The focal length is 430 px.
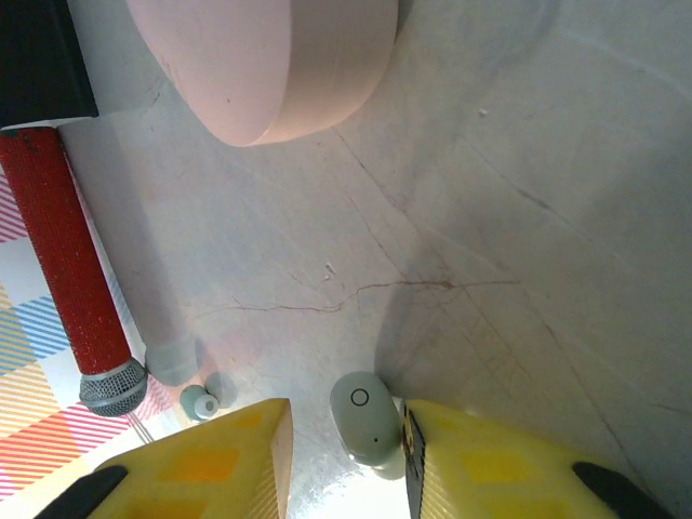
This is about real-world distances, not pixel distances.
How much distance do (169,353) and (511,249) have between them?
260mm

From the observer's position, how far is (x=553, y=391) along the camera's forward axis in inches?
2.72

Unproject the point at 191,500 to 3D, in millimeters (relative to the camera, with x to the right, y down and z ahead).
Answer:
(-20, 33, 57)

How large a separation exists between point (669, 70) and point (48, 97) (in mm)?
233

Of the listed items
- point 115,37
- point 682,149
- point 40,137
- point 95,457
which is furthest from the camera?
point 95,457

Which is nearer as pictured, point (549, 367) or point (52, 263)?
point (549, 367)

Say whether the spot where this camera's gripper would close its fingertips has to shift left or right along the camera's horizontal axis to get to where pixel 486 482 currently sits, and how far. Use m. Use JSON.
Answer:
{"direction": "right", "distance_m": 0.019}

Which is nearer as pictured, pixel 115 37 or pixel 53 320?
pixel 115 37

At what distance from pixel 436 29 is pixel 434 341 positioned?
2.20 inches

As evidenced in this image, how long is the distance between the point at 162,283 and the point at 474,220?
7.88 inches

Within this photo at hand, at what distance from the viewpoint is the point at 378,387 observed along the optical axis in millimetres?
97

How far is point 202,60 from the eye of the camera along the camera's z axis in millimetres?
68

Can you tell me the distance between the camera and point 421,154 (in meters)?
0.073

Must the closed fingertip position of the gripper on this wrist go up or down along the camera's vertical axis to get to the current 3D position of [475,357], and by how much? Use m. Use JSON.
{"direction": "up", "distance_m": 0.017}

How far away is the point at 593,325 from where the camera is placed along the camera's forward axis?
60 millimetres

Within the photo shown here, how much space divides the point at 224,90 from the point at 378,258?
44 mm

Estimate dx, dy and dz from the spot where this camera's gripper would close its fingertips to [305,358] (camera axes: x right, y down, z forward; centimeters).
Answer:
(-1.3, -0.5, 3.9)

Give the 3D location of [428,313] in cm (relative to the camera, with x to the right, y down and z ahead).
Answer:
(1.7, 1.0, 8.4)

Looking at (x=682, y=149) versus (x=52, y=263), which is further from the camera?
(x=52, y=263)

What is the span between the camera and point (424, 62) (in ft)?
0.216

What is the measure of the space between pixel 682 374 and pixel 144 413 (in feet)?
1.744

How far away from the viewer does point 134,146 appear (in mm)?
186

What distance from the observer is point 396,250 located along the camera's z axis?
0.085 metres

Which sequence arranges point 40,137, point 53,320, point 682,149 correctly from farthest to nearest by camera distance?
point 53,320 > point 40,137 > point 682,149

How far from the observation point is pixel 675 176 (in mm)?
47

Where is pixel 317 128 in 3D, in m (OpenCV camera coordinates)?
(-0.004, -0.023, 0.073)

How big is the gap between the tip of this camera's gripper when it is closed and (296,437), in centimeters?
7.6
